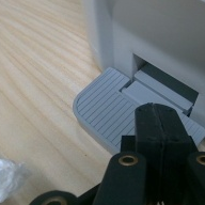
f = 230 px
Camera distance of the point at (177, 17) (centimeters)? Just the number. 7.8
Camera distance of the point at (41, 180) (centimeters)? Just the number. 11.5
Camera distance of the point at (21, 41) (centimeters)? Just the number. 18.6
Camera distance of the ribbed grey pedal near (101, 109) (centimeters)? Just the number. 12.6
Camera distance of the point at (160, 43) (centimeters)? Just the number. 9.9
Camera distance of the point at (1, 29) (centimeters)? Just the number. 19.7
